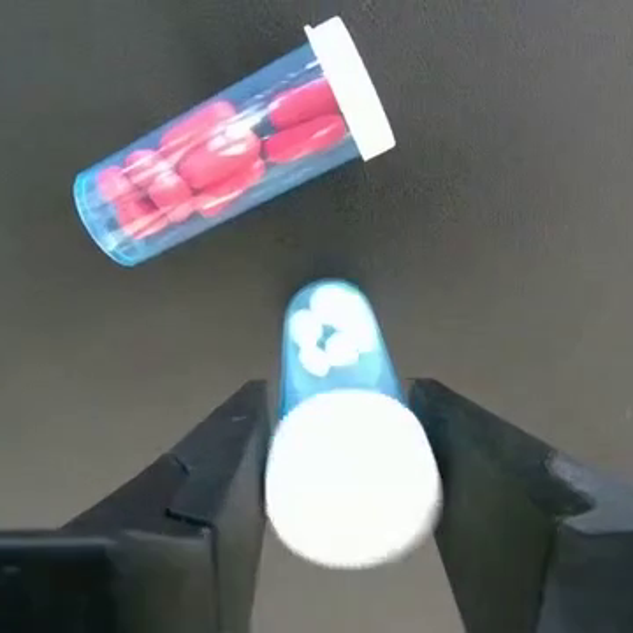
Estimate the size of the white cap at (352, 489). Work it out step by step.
True span: about 2.6 cm
Endpoints: (352, 389), (352, 567)
Apparent span = 567 - 389 = 178 px
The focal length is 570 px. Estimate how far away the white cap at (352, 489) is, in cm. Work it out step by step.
Depth = focal length * true span / apparent span = 570 * 2.6 / 178 = 8.3 cm
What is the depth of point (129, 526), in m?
0.057
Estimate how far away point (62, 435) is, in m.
0.158
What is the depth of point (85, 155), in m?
0.131
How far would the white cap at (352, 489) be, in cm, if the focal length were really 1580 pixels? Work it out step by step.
Depth = focal length * true span / apparent span = 1580 * 2.6 / 178 = 23.1 cm
